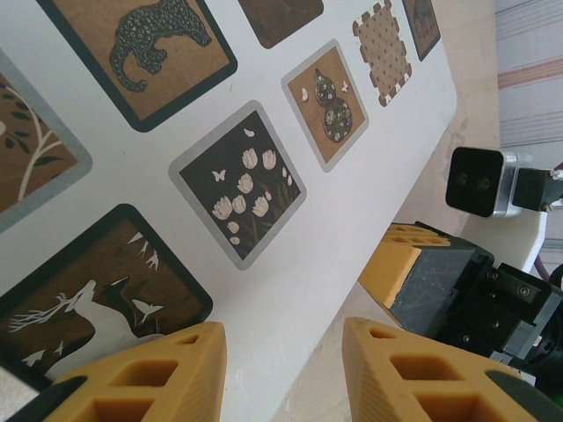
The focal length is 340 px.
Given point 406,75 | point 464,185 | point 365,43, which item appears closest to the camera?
point 365,43

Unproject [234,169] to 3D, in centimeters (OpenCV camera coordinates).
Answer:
(-1.3, -1.2, 10.3)

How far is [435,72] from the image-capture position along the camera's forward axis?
197 mm

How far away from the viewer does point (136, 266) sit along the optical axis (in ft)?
0.270

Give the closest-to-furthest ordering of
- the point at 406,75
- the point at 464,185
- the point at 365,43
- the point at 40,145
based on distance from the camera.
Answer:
1. the point at 40,145
2. the point at 365,43
3. the point at 406,75
4. the point at 464,185

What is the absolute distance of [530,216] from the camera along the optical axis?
19.7 centimetres

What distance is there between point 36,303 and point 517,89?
2.447 feet

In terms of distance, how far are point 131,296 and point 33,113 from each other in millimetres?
44

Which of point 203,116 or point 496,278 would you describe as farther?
point 496,278

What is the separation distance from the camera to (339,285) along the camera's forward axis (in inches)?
5.43

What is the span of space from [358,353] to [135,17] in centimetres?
9.5

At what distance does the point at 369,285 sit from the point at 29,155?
0.158m

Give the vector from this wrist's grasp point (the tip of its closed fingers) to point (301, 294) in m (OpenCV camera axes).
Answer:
(0.008, -0.003, 0.030)

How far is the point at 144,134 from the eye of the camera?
0.275 feet

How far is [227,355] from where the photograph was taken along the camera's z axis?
0.333 feet

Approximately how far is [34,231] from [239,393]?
7.3 cm

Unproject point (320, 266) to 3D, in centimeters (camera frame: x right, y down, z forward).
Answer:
(1.6, 2.2, 13.0)

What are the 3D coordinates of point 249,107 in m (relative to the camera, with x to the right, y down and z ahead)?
(-0.009, -0.032, 0.107)

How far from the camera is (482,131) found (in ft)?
1.669

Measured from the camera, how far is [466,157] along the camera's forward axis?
0.219 m

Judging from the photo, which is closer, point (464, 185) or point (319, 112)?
point (319, 112)

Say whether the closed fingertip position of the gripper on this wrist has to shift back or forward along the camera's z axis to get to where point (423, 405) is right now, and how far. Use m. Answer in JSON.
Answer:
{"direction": "back", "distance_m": 0.035}

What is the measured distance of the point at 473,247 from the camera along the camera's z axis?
189 millimetres

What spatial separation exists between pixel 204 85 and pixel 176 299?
59mm

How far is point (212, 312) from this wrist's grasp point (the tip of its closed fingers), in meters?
0.020

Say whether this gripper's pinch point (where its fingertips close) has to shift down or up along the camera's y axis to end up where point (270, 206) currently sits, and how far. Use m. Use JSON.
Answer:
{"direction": "up", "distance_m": 0.035}

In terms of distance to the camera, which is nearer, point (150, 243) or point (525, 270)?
point (150, 243)
